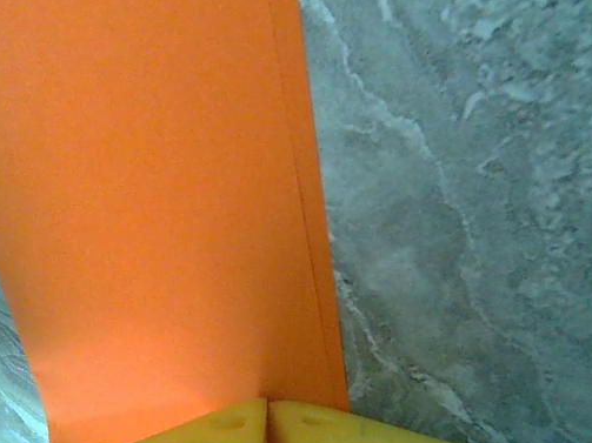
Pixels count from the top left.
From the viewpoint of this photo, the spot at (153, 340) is 83mm away.
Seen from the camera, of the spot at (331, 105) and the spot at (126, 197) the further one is the spot at (126, 197).
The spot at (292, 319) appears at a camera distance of 67mm.
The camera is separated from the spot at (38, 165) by 81mm.
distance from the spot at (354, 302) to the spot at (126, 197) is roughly 41mm
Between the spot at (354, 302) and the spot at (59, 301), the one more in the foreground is the spot at (354, 302).
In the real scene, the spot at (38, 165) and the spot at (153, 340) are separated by 38mm, point to point.
